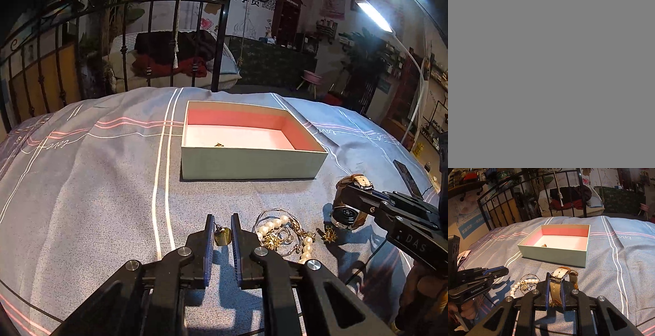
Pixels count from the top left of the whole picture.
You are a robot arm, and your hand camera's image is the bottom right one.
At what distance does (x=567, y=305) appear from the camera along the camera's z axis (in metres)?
0.06

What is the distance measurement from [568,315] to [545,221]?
17.30 inches

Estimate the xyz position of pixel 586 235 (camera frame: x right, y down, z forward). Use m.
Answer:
(0.124, -0.060, 0.289)

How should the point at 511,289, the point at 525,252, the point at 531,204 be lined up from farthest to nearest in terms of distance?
the point at 531,204 > the point at 525,252 > the point at 511,289

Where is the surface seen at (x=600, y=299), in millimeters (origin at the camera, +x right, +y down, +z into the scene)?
(43, 42, 60)

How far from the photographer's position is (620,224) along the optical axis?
0.30 meters

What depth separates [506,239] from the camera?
400 millimetres

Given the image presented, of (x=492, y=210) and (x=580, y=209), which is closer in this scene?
(x=492, y=210)

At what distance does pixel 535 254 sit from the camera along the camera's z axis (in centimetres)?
23.8

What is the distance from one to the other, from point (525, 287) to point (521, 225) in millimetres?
447

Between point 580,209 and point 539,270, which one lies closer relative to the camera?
point 539,270

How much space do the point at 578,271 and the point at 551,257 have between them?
0.07m

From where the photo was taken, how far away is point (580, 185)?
61.1 cm

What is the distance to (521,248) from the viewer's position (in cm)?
25.2

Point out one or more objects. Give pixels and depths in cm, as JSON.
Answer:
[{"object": "wristwatch", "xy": [557, 285], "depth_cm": 10.0}]

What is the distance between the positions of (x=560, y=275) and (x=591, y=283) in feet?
0.27

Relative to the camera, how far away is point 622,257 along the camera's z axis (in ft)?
0.57

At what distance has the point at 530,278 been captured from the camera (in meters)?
0.20
